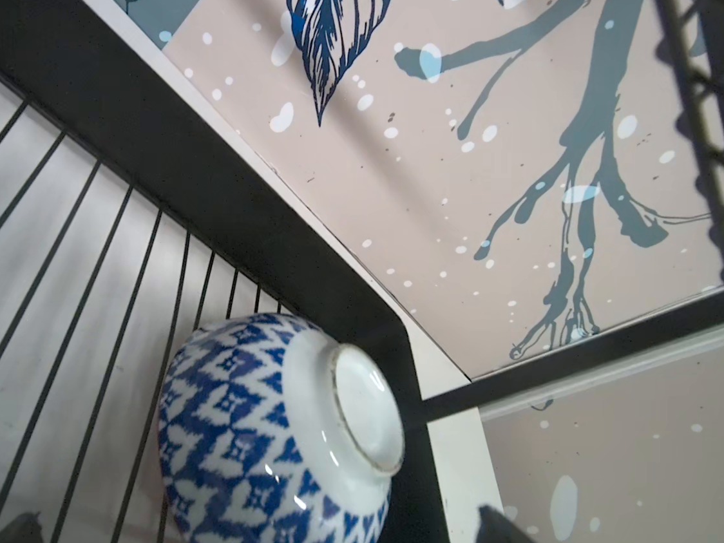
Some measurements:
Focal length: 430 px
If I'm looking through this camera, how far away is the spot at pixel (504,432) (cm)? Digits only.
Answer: 63.8
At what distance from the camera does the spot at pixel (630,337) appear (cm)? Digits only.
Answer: 21.5
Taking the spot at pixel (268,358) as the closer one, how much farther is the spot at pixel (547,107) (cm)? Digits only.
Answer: 27.8
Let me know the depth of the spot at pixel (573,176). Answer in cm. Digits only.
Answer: 48.3
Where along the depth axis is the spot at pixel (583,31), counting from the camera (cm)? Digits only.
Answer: 40.2
